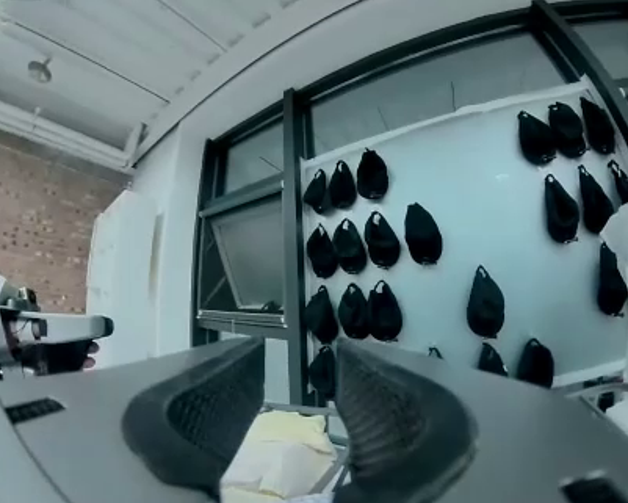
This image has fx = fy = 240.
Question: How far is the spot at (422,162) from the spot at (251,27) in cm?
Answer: Around 141 centimetres, point to point.

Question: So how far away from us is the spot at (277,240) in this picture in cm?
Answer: It's roughly 156 centimetres from the lens.

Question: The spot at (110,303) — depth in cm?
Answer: Somewhere near 116 centimetres.

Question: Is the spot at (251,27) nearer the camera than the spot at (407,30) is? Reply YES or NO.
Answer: NO.

